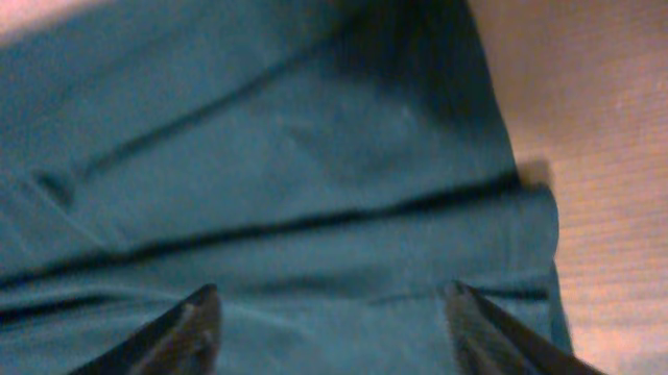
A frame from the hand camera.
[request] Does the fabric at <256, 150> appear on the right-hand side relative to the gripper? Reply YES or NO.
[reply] NO
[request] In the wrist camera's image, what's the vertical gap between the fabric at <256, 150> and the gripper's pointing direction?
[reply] 1.6 centimetres up
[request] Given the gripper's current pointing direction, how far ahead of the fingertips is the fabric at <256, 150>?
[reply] 9.2 centimetres
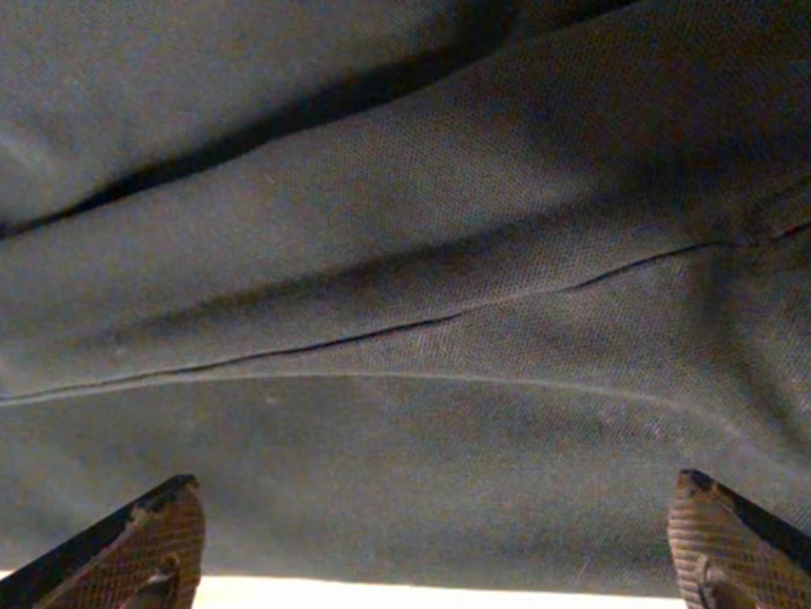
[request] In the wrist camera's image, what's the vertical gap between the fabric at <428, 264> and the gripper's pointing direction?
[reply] 2.2 centimetres up
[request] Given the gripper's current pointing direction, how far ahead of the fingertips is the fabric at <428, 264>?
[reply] 6.5 centimetres
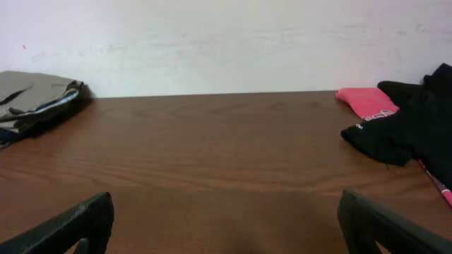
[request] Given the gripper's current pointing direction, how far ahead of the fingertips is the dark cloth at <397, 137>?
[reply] 24.2 centimetres
